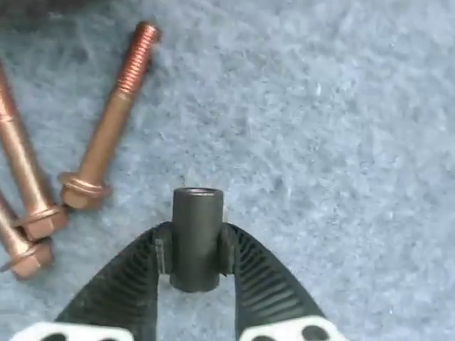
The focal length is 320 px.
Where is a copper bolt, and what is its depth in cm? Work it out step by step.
Position in the image: (84, 191)
Endpoints: (73, 207), (149, 58)
Size in pixels = sqrt((149 - 73)^2 + (207 - 58)^2) = 167 px
True size ≈ 6.2 cm
Depth = focal length * true size / size in pixels = 320 * 6.2 / 167 = 11.9 cm
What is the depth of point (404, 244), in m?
0.141
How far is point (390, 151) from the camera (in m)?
0.135
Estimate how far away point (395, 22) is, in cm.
12.7
